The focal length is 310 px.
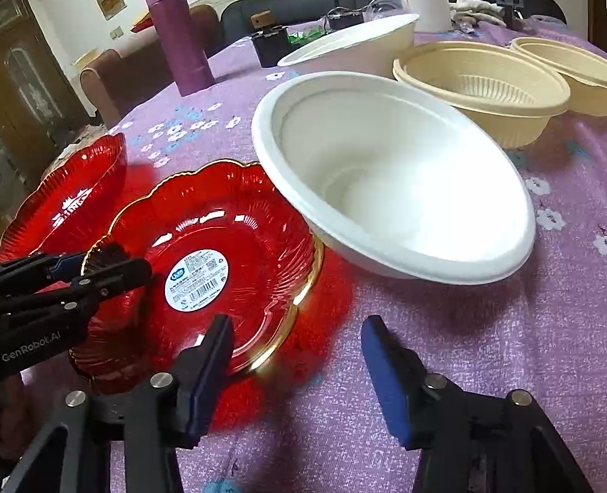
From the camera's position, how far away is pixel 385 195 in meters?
0.152

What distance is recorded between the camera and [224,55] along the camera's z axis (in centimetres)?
59.0

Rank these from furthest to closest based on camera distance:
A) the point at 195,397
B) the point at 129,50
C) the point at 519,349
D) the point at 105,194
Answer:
the point at 129,50
the point at 105,194
the point at 519,349
the point at 195,397

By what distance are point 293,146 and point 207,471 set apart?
0.483ft

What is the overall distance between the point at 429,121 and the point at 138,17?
1871mm

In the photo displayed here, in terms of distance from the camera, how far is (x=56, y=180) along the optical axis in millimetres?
298

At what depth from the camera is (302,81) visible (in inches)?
5.34

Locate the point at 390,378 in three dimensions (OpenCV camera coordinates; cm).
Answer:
(2.6, 3.9, 8.1)

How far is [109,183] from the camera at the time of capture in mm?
223

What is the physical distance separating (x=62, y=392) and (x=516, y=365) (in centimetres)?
25.5

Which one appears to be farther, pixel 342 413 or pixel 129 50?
pixel 129 50

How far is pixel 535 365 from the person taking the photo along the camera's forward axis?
0.307 feet

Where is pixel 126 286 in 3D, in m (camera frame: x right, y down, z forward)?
(-0.109, 0.025, 0.164)

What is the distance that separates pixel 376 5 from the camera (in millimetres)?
377

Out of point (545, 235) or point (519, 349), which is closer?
point (519, 349)

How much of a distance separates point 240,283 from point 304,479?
10.6 centimetres

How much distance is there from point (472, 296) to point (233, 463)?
12.6 cm

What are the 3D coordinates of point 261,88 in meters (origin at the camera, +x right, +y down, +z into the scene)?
(-0.054, -0.206, 0.357)

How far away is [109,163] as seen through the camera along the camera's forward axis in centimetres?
29.4

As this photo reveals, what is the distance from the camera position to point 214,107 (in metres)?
0.363

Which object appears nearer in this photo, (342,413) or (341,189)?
(342,413)

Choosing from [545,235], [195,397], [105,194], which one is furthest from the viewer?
[105,194]

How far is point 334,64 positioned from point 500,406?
0.248 m
